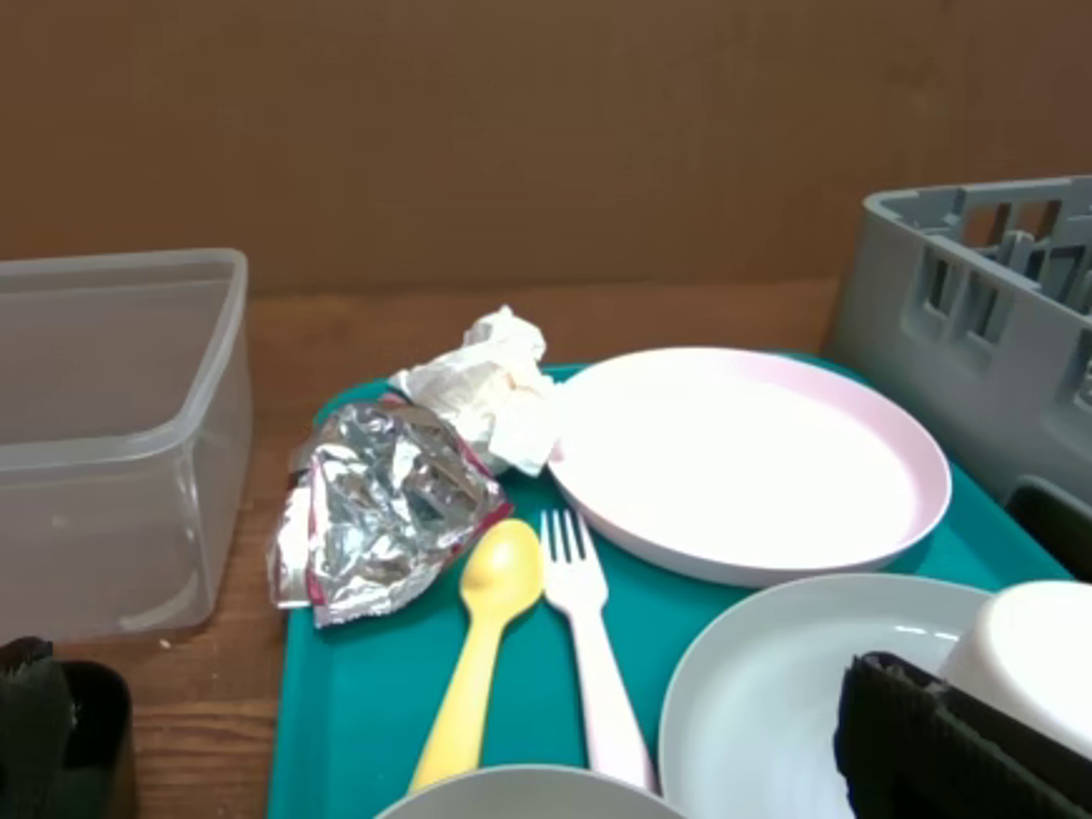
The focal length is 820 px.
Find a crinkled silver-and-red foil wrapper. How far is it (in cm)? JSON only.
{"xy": [394, 497], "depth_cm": 32.2}
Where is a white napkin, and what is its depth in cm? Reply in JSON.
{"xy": [484, 384], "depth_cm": 37.8}
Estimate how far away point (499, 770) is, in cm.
20.9
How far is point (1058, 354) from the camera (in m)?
0.337
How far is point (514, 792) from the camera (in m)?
0.211
